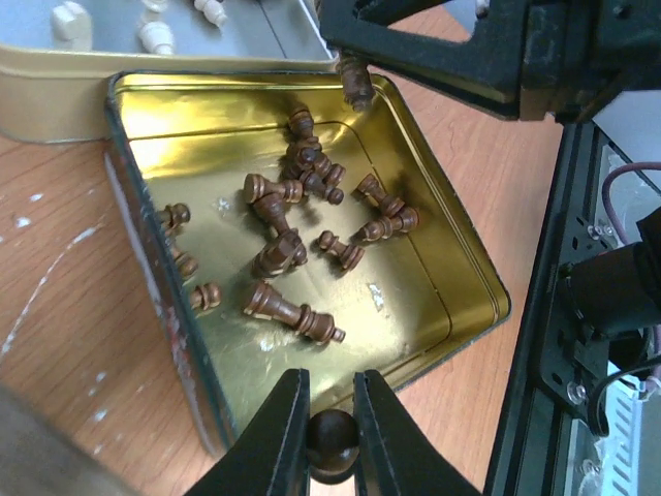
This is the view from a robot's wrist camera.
Looking through the camera, point column 398, row 207 is about 26.5 centimetres away.
Point column 26, row 58 is at a depth of 15.2 centimetres.
Point column 511, row 405 lies at roughly 27.1 centimetres from the camera.
From the lens, point column 538, row 424 is about 27.5 centimetres away.
